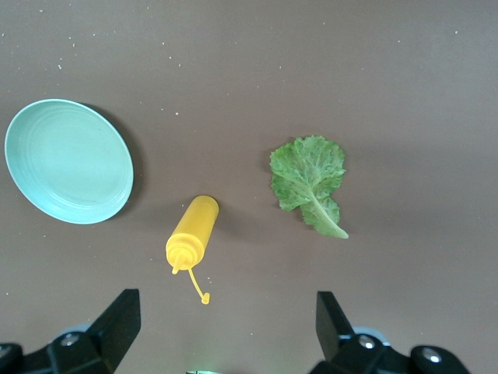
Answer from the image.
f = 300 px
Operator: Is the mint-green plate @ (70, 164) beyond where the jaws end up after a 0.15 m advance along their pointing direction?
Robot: Yes
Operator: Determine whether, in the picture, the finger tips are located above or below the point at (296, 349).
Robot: Above
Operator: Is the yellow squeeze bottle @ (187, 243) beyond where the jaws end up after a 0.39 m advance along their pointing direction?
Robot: No
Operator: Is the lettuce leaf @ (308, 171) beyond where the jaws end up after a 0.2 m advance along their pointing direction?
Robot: Yes
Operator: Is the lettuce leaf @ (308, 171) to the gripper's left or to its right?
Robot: Right
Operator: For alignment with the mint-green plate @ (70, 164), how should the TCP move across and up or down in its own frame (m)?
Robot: 0.276 m left and 0.061 m up
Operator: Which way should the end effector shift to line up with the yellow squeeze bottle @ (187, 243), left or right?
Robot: Left
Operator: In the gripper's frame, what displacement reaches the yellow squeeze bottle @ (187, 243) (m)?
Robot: 0.063 m left, 0.029 m down and 0.194 m forward
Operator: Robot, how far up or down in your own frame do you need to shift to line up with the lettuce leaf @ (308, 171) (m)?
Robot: 0.052 m up
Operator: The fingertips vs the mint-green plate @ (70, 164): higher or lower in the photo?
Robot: Lower
